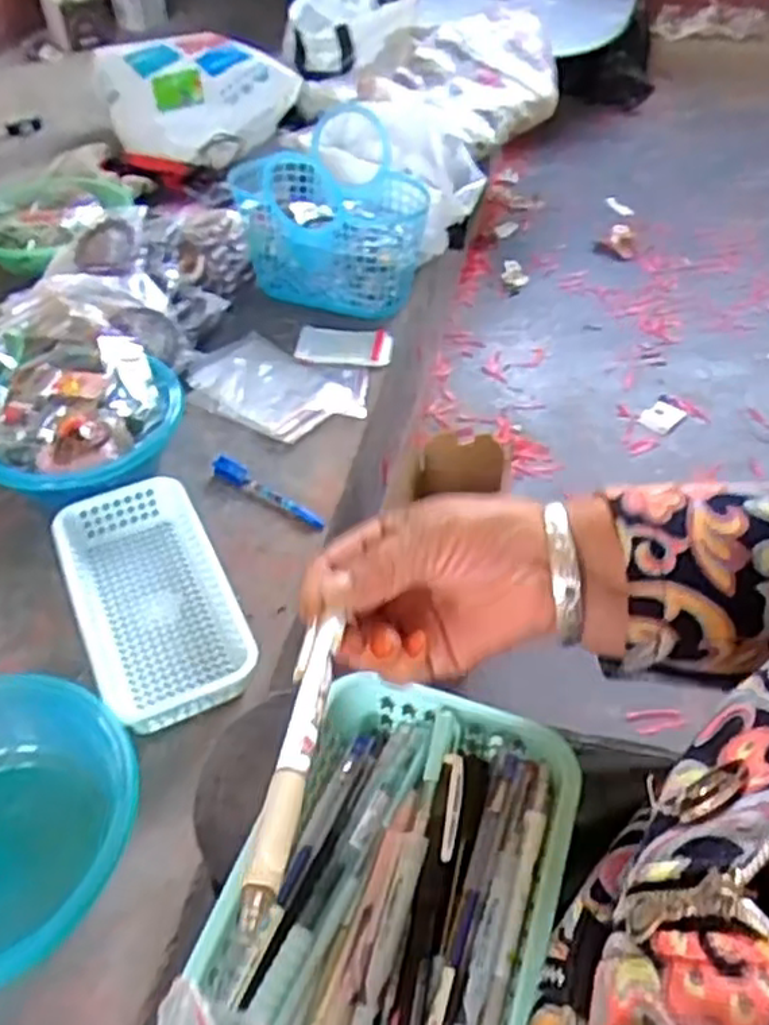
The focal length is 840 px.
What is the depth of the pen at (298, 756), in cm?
28.4
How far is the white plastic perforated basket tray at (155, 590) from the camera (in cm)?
79.9
